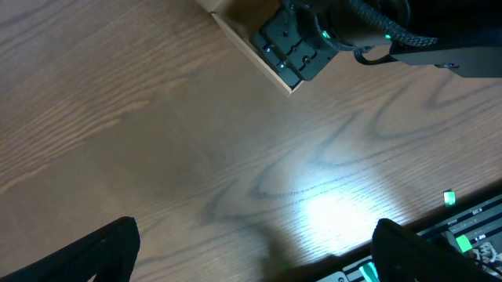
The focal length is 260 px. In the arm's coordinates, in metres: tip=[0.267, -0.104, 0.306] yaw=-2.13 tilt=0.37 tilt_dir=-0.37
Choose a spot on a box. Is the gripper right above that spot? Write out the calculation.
Box: pixel (241, 16)
Going straight down, the gripper lands at: (266, 144)
Offset right in the picture ≈ -0.042 m
Offset up in the picture ≈ 0.199 m
Picture right, in the arm's axes = (cos(yaw), sin(yaw)) = (cos(-2.13), sin(-2.13)) = (-0.531, -0.848)
Picture up, in the arm's axes = (-sin(yaw), cos(yaw)) = (0.848, -0.531)
Move = offset right * picture right + offset up * picture up = -0.042 * (-0.531, -0.848) + 0.199 * (0.848, -0.531) = (0.191, -0.070) m
Goal = tip + move = (0.267, -0.104) + (0.191, -0.070) = (0.458, -0.174) m
Distance to move = sqrt(0.191^2 + (-0.070)^2) = 0.203 m
Lined up (within 0.02 m)? 0.203 >= 0.02, so no
